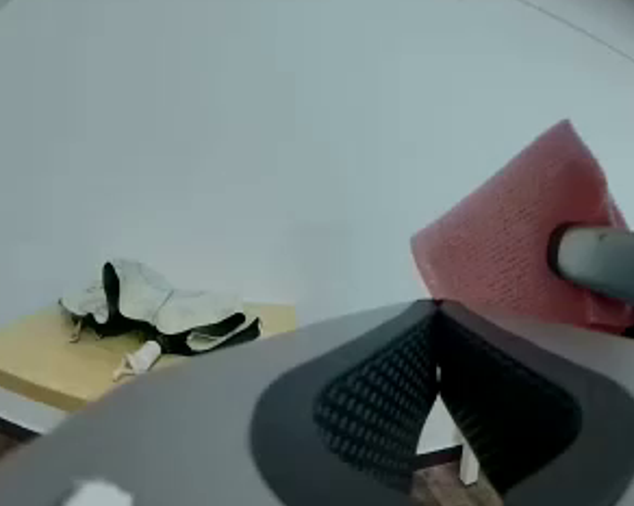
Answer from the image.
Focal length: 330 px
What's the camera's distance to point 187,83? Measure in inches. About 37.9 in.
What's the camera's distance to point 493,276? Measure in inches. About 5.1 in.
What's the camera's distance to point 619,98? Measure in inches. About 43.7 in.
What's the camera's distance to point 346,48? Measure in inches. About 38.4 in.
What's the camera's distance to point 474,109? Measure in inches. About 41.2 in.
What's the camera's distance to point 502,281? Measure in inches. About 5.0 in.
